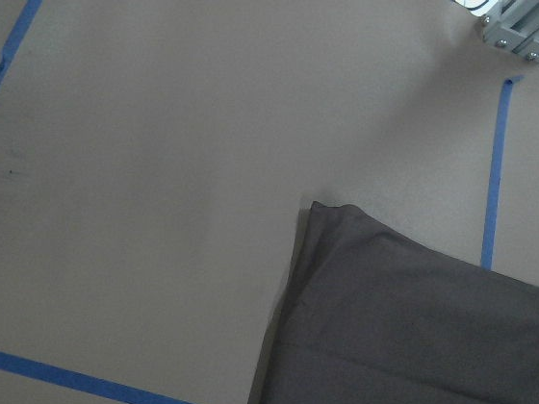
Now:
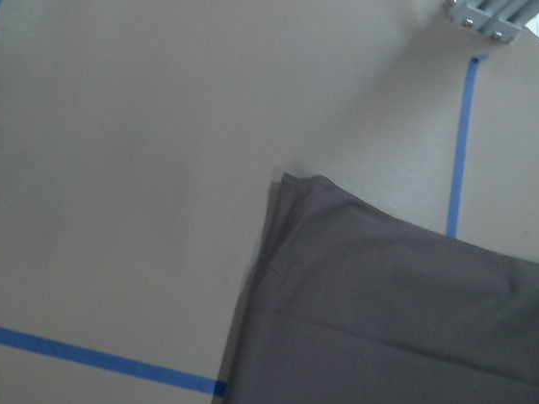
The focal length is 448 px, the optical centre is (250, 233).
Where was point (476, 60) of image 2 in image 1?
[510, 82]
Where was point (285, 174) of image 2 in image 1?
[314, 202]
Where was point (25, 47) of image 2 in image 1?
[53, 72]
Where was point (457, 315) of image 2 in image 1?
[494, 351]
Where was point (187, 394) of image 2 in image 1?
out of view
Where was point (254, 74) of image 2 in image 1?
[283, 99]
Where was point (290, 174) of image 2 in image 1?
[319, 202]
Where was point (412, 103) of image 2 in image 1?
[445, 128]
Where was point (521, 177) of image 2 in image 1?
out of view
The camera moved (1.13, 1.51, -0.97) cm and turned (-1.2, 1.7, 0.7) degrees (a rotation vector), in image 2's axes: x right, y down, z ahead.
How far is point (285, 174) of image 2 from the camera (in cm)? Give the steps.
Match in image 1: (314, 202)
Lens distortion: small
Without the rotation = (314, 202) rotated by (1.2, -1.7, -0.7) degrees = (300, 192)
Disparity in y = 192 - 174 = 18 px
Pixels from centre = 192 - 233 = -41 px
Depth = (focal length * move down - pixels from centre * move ahead) / disparity = (448 * 1.51 - (-41) * (-0.97)) / 18 = (676.48 - 39.77) / 18 = 636.71 / 18 = 35.4 cm
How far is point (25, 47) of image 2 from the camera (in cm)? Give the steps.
Match in image 1: (53, 72)
Lens distortion: small
Without the rotation = (53, 72) rotated by (1.2, -1.7, -0.7) degrees = (33, 62)
Disparity in y = 62 - 47 = 15 px
Pixels from centre = 62 - 233 = -171 px
Depth = (focal length * move down - pixels from centre * move ahead) / disparity = (448 * 1.51 - (-171) * (-0.97)) / 15 = (676.48 - 165.87) / 15 = 510.61 / 15 = 34.0 cm
